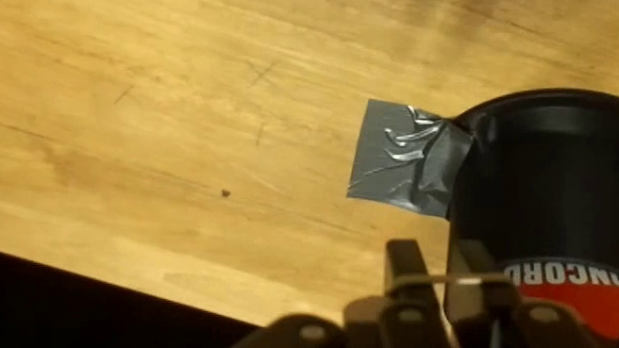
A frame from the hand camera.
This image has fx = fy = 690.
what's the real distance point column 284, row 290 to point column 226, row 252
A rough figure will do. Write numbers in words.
Fifty-two millimetres
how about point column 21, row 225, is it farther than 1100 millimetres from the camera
No
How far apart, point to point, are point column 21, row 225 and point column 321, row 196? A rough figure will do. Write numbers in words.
Two hundred fifteen millimetres
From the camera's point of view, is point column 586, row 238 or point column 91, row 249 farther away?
Point column 91, row 249
